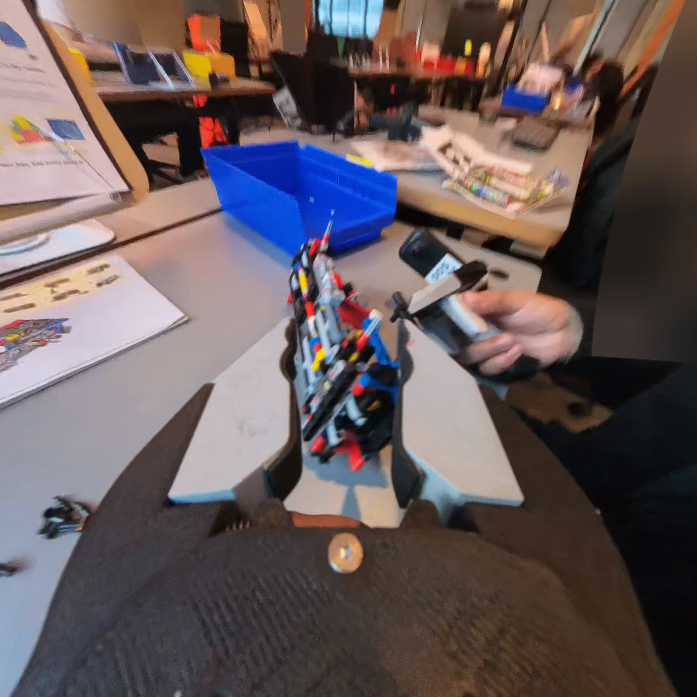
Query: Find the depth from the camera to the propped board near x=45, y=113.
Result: 368 millimeters
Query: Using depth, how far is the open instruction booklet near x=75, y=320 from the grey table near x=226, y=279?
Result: 176 millimeters
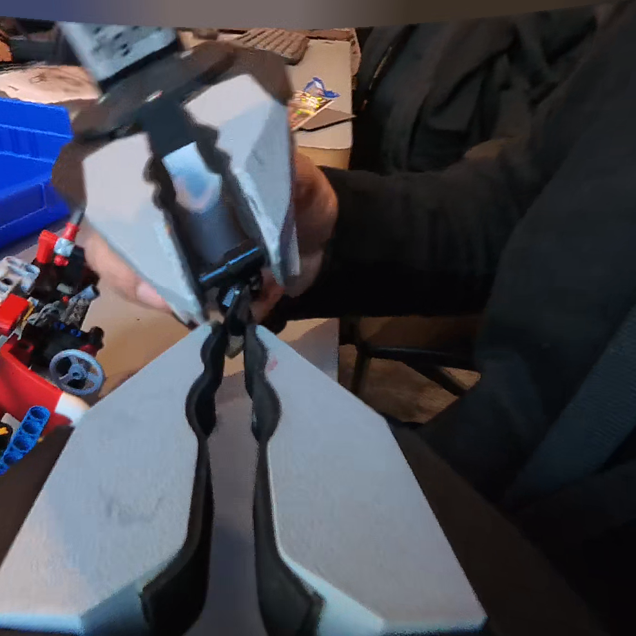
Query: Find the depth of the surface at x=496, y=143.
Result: 409 millimeters
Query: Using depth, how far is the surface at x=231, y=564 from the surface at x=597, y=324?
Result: 178 millimeters
